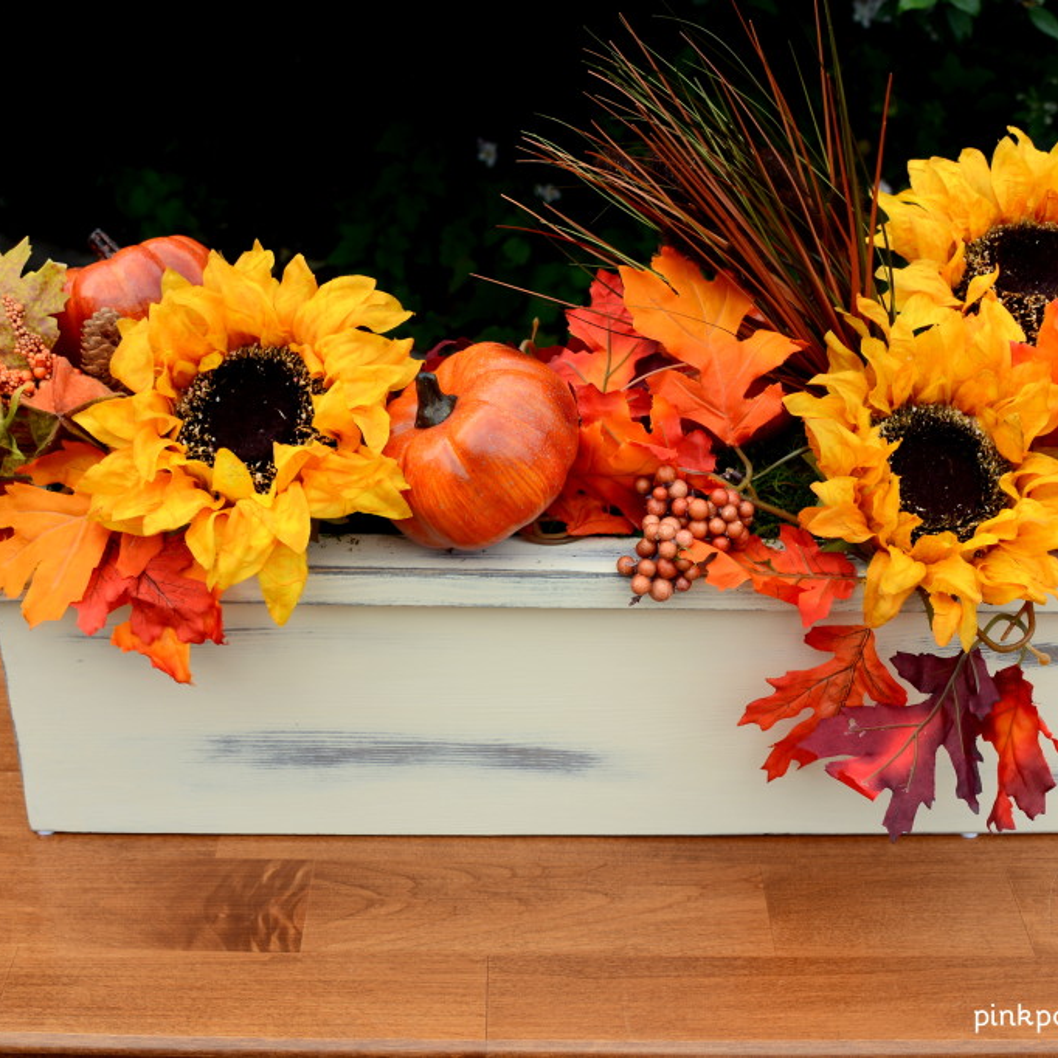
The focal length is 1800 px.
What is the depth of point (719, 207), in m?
0.786
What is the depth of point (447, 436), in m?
0.716
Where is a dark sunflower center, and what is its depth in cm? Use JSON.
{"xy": [1041, 270], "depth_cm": 80.0}
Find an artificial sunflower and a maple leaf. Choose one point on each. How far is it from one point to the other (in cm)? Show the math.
Artificial sunflower: at (252, 416), depth: about 72.9 cm
Maple leaf: at (708, 346), depth: about 77.4 cm
Offset across the image: about 19.1 cm
Depth offset = 77.4 - 72.9 = 4.5 cm
Distance = sqrt(offset across the image^2 + depth offset^2) = sqrt(19.1^2 + 4.5^2) = 19.6 cm
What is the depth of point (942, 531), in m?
0.726
